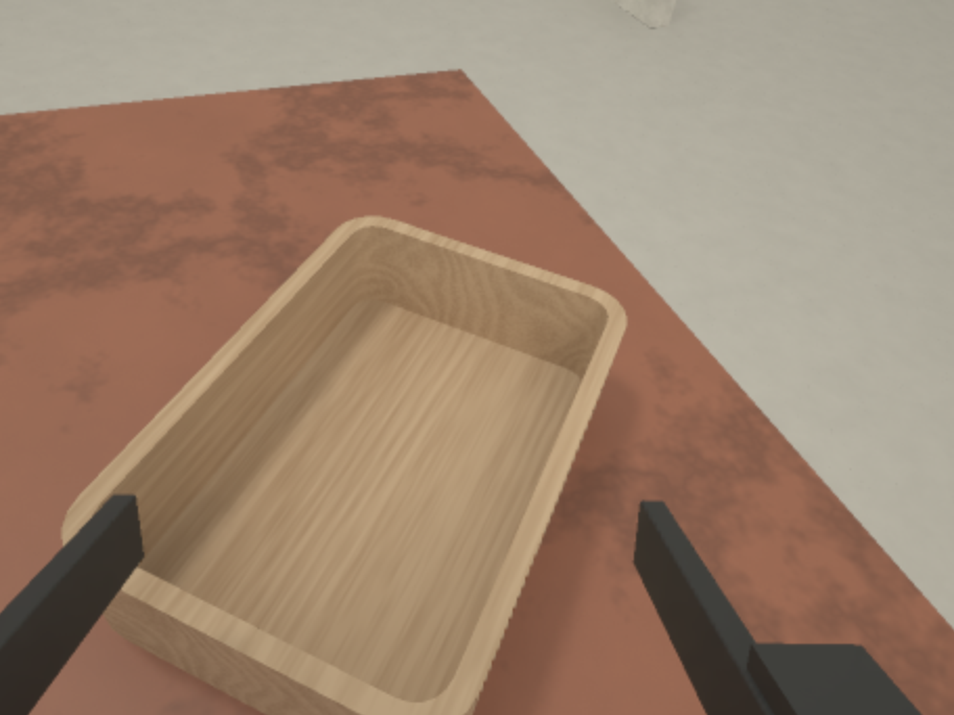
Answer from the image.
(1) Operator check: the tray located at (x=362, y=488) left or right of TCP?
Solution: left
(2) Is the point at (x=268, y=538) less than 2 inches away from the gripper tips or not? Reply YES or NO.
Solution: NO.
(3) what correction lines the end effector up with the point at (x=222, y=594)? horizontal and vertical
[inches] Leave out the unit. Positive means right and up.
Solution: [-2.3, -2.4]
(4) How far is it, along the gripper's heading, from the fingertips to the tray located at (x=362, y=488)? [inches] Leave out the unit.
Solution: 4.2
